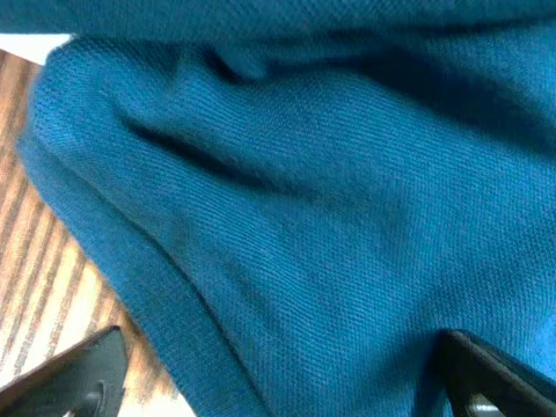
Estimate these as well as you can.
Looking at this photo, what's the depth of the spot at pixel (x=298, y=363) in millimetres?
About 88 millimeters.

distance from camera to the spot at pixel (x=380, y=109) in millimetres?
Its depth is about 83 millimeters.

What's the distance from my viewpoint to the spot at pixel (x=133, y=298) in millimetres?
92 millimeters from the camera.

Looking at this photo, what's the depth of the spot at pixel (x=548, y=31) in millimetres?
It's roughly 80 millimeters from the lens.

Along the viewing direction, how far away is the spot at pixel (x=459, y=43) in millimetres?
It's 78 millimeters away.

